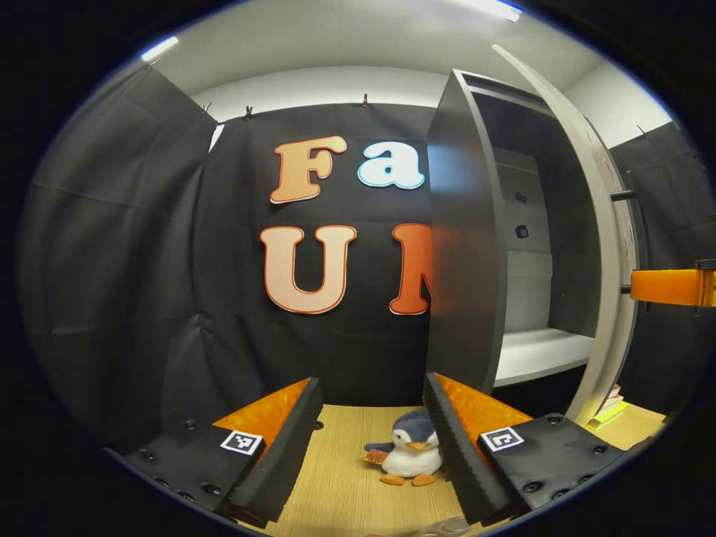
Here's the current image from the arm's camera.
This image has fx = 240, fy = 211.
Tell which is farther away: the cabinet at (468,246) or point (498,253). Answer: the cabinet at (468,246)
Say which is nearer to the lens: point (223,410) or point (473,318). Answer: point (473,318)
Is it more than 2m from the camera to point (269,270)? Answer: no
Which has more distance from the camera: point (440,171) or point (487,148)? Answer: point (440,171)
From this vantage point, how far off is point (512,302)? Answer: about 0.520m
I'd like to know the distance between the cabinet at (468,246) and point (269,270). Answer: about 0.603m
How far off is point (512,302) from point (473,318)? Answer: about 0.306m
